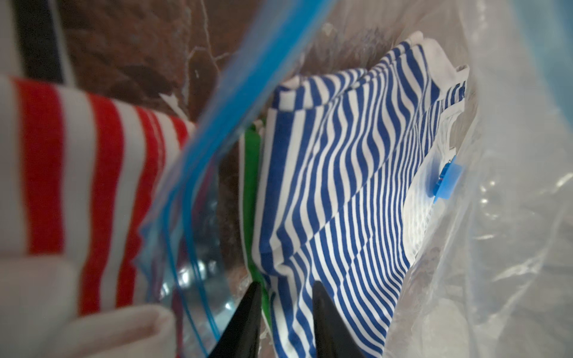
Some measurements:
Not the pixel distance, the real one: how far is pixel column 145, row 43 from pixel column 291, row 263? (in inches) ~3.8 inches
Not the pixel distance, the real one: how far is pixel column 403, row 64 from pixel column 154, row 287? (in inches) ~6.5 inches
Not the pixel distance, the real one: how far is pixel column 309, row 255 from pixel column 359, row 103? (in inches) ~3.3 inches
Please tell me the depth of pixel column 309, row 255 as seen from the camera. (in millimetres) ~117 millimetres
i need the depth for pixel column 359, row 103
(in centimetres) ~10.4 centimetres
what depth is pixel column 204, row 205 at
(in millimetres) ~84 millimetres
